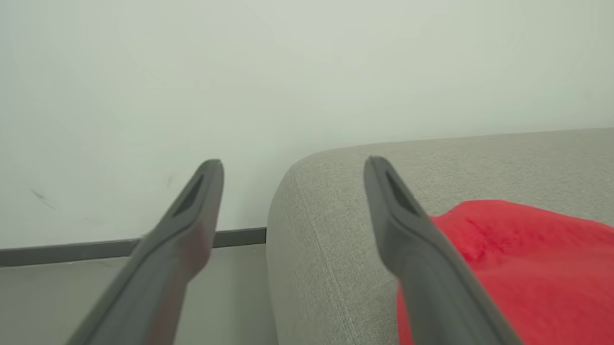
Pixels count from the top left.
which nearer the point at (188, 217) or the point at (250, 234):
the point at (188, 217)
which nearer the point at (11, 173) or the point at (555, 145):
the point at (555, 145)
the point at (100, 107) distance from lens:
65.5cm
